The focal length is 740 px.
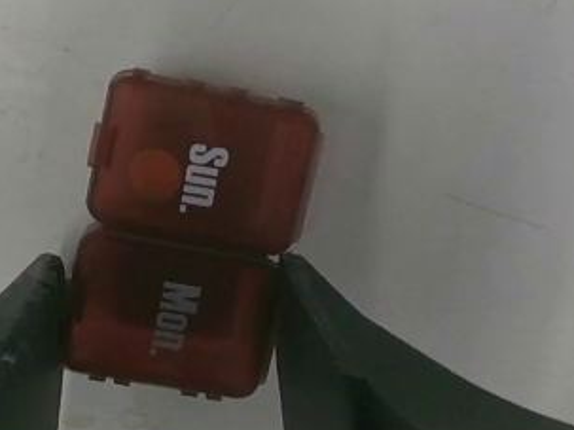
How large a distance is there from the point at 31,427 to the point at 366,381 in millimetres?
49

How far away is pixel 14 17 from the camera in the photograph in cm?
14.0

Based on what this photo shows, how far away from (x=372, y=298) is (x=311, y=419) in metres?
0.062

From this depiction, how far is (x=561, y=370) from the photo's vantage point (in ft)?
0.598

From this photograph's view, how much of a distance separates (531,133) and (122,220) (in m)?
0.093

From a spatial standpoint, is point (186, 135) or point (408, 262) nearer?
point (186, 135)

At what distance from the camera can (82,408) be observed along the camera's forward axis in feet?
0.524

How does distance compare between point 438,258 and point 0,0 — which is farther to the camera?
point 438,258

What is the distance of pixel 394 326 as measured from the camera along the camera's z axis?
17.1cm

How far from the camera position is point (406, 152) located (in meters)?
0.163

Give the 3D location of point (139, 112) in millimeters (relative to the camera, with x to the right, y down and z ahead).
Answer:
(-26, -18, 127)

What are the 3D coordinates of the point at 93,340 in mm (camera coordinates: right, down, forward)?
(-35, 23, 132)

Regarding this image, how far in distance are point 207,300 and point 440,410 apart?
0.064 m

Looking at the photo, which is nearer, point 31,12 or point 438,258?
point 31,12

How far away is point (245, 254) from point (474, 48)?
0.068 metres

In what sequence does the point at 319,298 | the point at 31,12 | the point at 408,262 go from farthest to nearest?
1. the point at 408,262
2. the point at 31,12
3. the point at 319,298

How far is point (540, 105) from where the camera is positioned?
16.8cm

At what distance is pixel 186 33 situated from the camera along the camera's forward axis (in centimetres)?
14.8

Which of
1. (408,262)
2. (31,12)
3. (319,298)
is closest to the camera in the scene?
(319,298)

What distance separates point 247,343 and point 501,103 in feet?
0.252

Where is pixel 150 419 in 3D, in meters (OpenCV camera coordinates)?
(-0.031, 0.046, 0.164)

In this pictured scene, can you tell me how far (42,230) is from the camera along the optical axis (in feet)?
0.492

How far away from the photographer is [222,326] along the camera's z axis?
0.446ft
